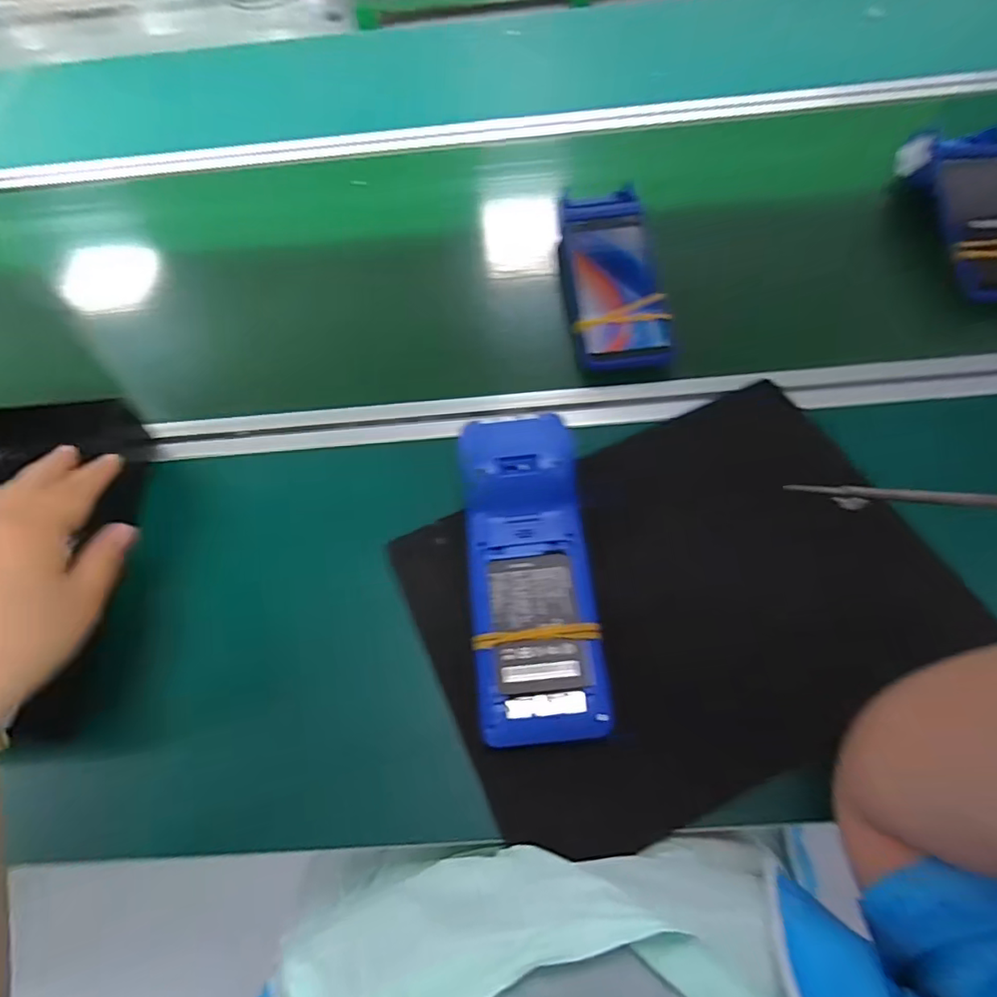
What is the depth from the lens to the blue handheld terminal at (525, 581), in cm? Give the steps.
Edge pixels: (515, 419), (548, 745)
True span parallel to the image plane ≈ 22.3 cm
Apparent span = sqrt((548 - 515)^2 + (745 - 419)^2) = 328 px
Focal length ≈ 570 px
Distance = focal length * true span / apparent span = 570 * 22.3 / 328 = 38.8 cm
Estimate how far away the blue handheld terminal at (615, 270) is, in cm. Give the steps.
Edge pixels: (596, 198), (629, 374)
True span parallel to the image plane ≈ 16.8 cm
Apparent span = sqrt((629 - 596)^2 + (374 - 198)^2) = 179 px
Distance = focal length * true span / apparent span = 570 * 16.8 / 179 = 53.5 cm
